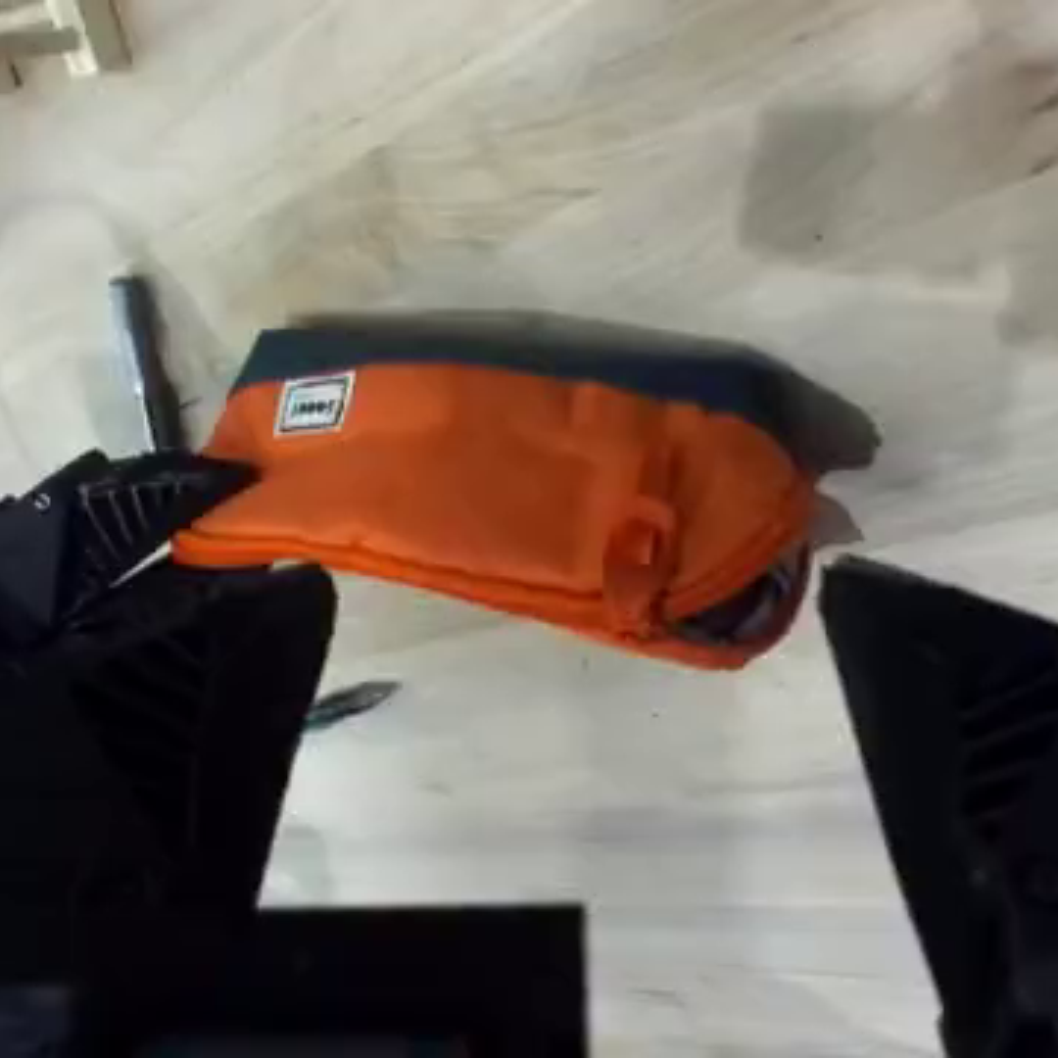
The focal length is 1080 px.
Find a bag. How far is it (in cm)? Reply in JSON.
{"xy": [498, 483], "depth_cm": 30.3}
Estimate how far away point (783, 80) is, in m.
0.286
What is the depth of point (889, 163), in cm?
28.2
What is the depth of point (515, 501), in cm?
29.8
